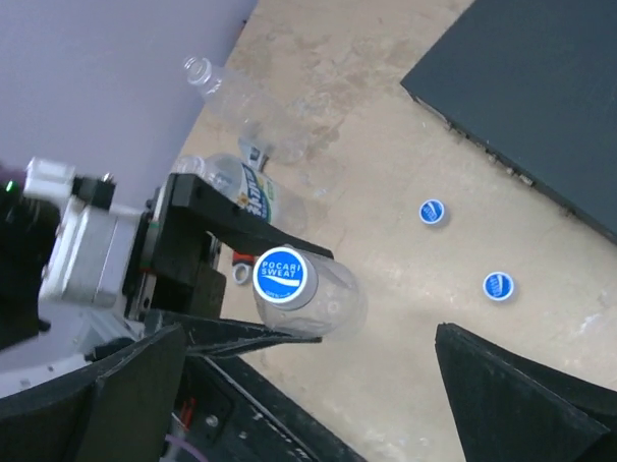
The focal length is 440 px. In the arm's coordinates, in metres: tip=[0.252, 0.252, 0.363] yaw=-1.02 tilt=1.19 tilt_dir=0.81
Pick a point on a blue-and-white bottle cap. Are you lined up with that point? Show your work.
Blue-and-white bottle cap: pixel (499, 285)
Going straight down, the gripper lands at: (507, 379)
Offset right in the picture ~ 0.009 m
Offset up in the picture ~ 0.088 m
Picture right, in the arm's axes = (cos(yaw), sin(yaw)) = (cos(-1.02), sin(-1.02)) = (0.523, -0.852)
Picture up, in the arm's axes = (-sin(yaw), cos(yaw)) = (0.852, 0.523)
Move = offset right * picture right + offset up * picture up = 0.009 * (0.523, -0.852) + 0.088 * (0.852, 0.523) = (0.080, 0.038) m
Target = tip + move = (0.252, 0.252) + (0.080, 0.038) = (0.332, 0.290) m
Length of the move = sqrt(0.080**2 + 0.038**2) = 0.089 m
Lined up (within 0.02 m)? 0.089 >= 0.02, so no
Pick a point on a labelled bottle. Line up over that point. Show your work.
Labelled bottle: pixel (311, 302)
Going straight down, the gripper lands at: (507, 379)
Offset right in the picture ~ -0.051 m
Offset up in the picture ~ 0.032 m
Picture right, in the arm's axes = (cos(yaw), sin(yaw)) = (cos(-1.02), sin(-1.02)) = (0.523, -0.852)
Picture up, in the arm's axes = (-sin(yaw), cos(yaw)) = (0.852, 0.523)
Move = offset right * picture right + offset up * picture up = -0.051 * (0.523, -0.852) + 0.032 * (0.852, 0.523) = (0.001, 0.060) m
Target = tip + move = (0.252, 0.252) + (0.001, 0.060) = (0.253, 0.312) m
Length of the move = sqrt(0.001**2 + 0.060**2) = 0.060 m
Lined up to begin with (within 0.02 m)? 0.060 >= 0.02, so no
